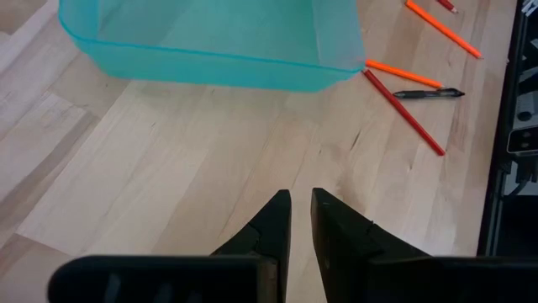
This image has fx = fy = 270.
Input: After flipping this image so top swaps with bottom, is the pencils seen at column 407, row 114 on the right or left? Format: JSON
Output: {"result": "right"}
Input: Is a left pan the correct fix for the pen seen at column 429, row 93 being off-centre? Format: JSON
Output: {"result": "no"}
